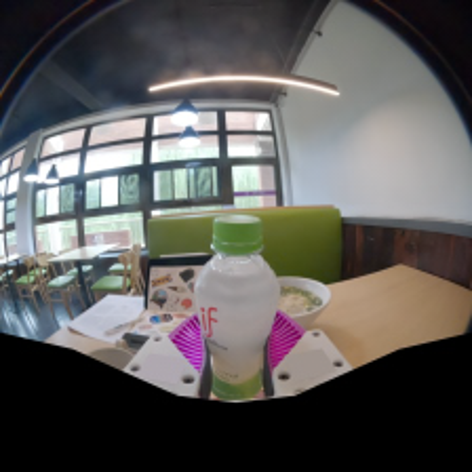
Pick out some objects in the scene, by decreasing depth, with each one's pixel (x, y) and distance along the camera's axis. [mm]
1. pendant lamp: [188, 138], 2066 mm
2. green booth seat: [116, 268], 2055 mm
3. pendant lamp: [186, 114], 1564 mm
4. green booth seat: [108, 283], 1505 mm
5. wooden chair: [116, 285], 1452 mm
6. green booth seat: [298, 241], 1149 mm
7. white paper sheet: [108, 312], 437 mm
8. white bowl: [319, 289], 378 mm
9. white bowl: [112, 357], 175 mm

